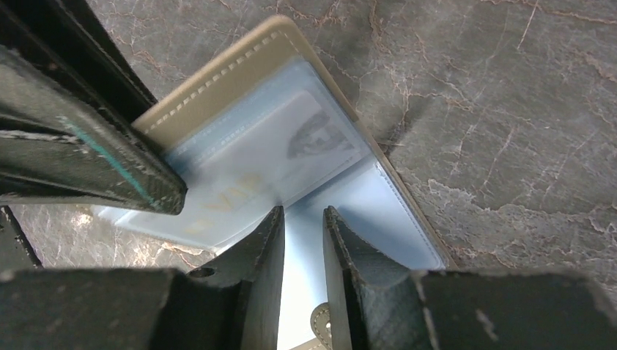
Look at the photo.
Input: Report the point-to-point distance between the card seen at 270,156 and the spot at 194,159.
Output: 2.8 centimeters.
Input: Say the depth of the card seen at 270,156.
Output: 12.4 centimeters.
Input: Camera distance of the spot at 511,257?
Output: 13.2 centimeters.
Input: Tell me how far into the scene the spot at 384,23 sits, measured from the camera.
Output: 15.6 centimeters.
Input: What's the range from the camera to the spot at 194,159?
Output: 11.2 centimeters.
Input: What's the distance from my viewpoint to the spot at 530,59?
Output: 13.2 centimeters.
